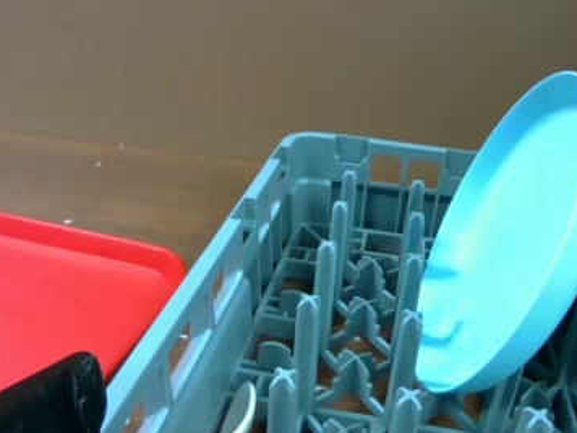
the white spoon at [230, 424] lateral offset from jaws: 7 cm to the left
remaining fingertip advance to the white spoon at [230, 424]: 13 cm
up/down move to align with the white spoon at [230, 424] (tool frame): 16 cm down
